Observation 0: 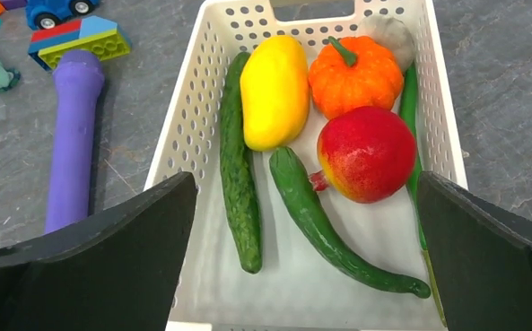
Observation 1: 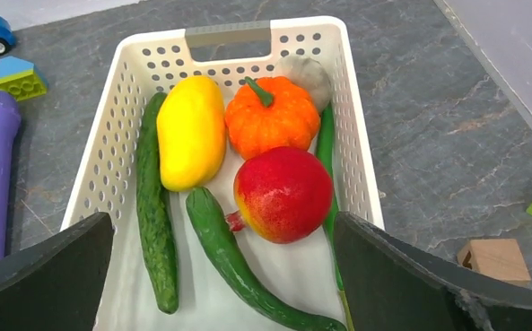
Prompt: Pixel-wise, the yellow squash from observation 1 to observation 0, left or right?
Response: right

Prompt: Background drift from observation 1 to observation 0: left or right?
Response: right

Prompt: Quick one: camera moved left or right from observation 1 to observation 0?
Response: left

